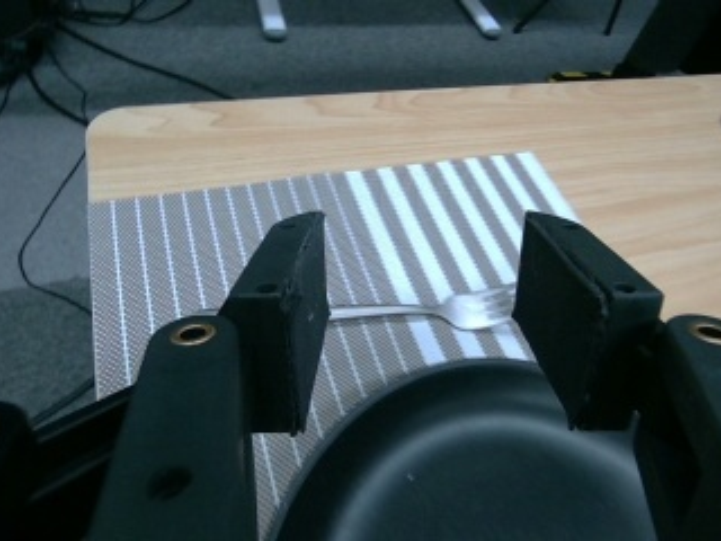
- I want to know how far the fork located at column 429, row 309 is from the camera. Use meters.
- 0.272m.
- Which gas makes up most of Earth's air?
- Nitrogen makes up most of Earth's air.
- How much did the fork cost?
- Can't tell from the photo.
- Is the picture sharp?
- No, it's somewhat soft and grainy.
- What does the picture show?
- A gripper's two black jaws are held over a wooden table with a striped placemat, a metal fork and a dark round dish.
